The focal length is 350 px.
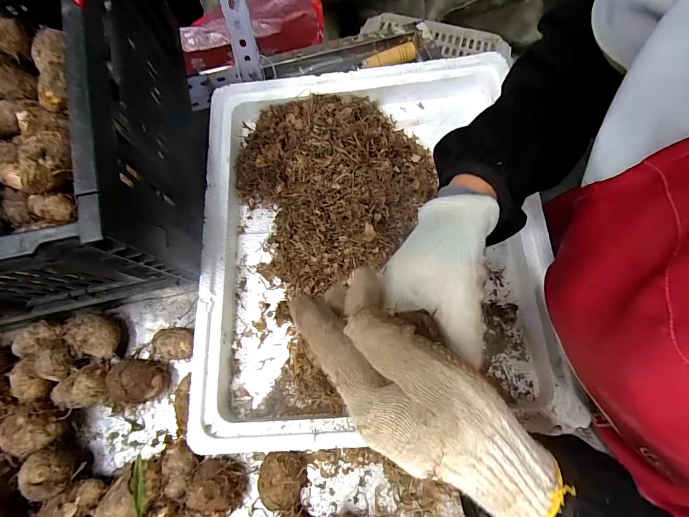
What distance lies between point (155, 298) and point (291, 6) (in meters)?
0.571

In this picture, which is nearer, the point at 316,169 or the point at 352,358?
the point at 352,358

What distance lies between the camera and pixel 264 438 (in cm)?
32.9

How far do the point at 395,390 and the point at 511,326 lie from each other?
0.823 feet

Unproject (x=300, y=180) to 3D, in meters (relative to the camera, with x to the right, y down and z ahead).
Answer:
(-0.053, -0.094, 0.423)

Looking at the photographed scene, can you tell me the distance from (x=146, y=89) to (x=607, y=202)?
447mm

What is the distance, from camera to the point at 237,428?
33.7cm

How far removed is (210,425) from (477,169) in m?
0.330

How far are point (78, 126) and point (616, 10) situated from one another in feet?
1.209

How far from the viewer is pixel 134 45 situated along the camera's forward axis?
375mm

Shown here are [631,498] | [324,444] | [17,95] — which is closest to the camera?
[631,498]

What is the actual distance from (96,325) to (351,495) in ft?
1.085

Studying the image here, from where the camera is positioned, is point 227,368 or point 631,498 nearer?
point 631,498

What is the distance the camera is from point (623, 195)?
0.678 feet

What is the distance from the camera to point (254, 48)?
48.7 centimetres

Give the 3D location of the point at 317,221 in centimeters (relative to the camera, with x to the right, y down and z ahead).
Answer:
(-3.0, -4.2, 39.5)

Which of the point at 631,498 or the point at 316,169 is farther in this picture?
the point at 316,169

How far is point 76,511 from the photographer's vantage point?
33.5 cm

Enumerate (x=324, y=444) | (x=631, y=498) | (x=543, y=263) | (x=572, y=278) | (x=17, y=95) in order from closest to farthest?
(x=631, y=498) → (x=572, y=278) → (x=324, y=444) → (x=543, y=263) → (x=17, y=95)

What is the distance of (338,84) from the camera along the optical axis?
1.477ft

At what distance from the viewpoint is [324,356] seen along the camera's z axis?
0.644ft

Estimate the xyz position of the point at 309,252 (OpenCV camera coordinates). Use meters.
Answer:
(-0.040, -0.007, 0.410)

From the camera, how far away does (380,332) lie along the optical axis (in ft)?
0.624
